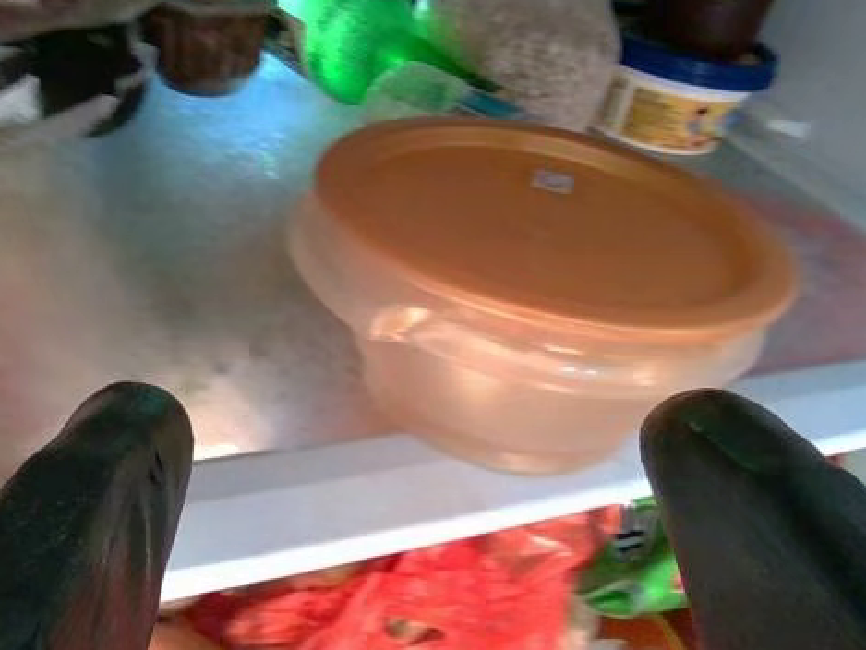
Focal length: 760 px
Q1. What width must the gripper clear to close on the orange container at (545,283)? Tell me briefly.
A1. To fit around the orange container at (545,283), the fingers should spread 0.120 m.

